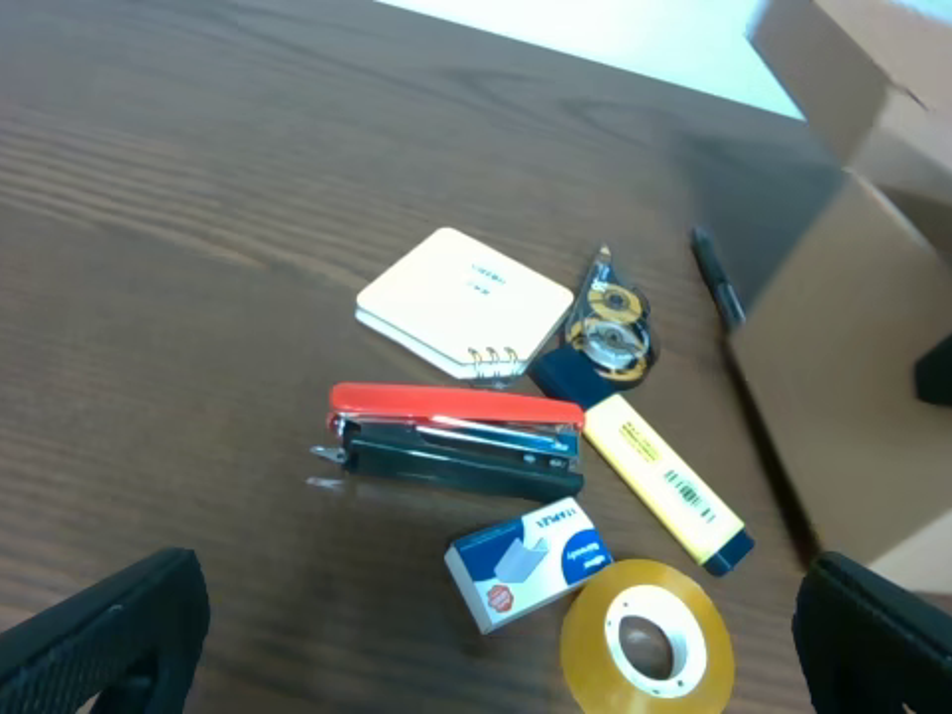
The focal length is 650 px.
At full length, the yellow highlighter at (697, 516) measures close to 11 centimetres.
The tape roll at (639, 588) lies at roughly 22 centimetres from the camera.
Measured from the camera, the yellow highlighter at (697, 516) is 25 centimetres away.
